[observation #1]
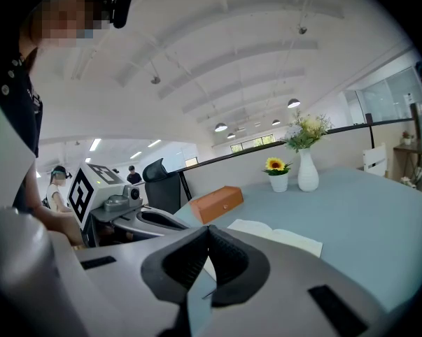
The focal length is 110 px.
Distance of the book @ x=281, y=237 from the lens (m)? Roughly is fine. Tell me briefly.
The depth is 0.2 m.

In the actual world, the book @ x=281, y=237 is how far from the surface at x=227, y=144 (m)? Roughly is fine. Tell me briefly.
6.0 m

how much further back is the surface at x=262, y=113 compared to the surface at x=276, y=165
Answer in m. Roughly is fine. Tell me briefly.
It's 4.6 m deeper.

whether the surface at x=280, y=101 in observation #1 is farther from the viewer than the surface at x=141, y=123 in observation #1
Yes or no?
Yes.

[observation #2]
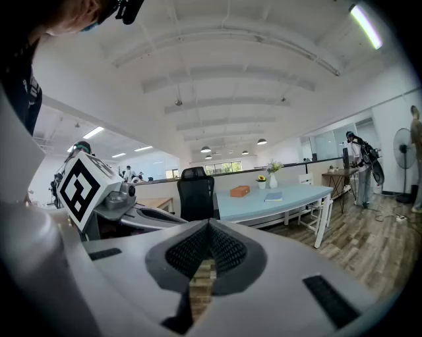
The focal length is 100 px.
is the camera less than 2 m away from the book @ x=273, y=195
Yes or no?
Yes.

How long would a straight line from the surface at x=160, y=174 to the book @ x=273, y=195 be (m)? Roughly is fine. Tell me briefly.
About 5.8 m apart.

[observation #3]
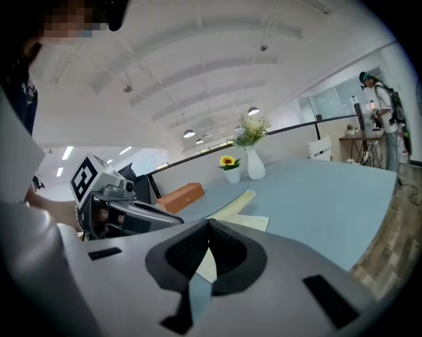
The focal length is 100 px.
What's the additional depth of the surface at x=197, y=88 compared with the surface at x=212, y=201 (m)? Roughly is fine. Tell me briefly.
The surface at x=197, y=88 is farther by 2.6 m.

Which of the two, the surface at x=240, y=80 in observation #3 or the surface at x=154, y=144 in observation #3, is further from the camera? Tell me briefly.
I think the surface at x=154, y=144 in observation #3.

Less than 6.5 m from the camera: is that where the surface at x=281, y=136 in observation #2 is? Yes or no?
Yes.

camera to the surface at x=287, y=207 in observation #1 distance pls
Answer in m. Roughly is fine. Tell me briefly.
It's roughly 0.3 m from the lens.

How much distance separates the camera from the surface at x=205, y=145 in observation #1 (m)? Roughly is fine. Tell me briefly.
That's 5.6 m.

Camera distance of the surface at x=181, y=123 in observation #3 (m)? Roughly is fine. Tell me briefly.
About 4.6 m.

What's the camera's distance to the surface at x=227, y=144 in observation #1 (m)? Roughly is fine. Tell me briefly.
Maybe 6.0 m.

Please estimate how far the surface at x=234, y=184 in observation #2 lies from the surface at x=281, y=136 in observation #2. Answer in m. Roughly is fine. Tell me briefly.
Looks like 4.9 m.

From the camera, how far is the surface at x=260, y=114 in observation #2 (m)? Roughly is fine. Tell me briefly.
Estimated at 4.2 m.

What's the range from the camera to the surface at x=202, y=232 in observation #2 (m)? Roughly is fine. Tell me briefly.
Somewhere near 0.1 m.

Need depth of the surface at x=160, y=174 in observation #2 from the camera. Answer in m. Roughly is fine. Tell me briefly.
Approximately 5.5 m.

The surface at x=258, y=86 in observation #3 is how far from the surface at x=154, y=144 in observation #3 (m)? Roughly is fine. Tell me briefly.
~5.4 m

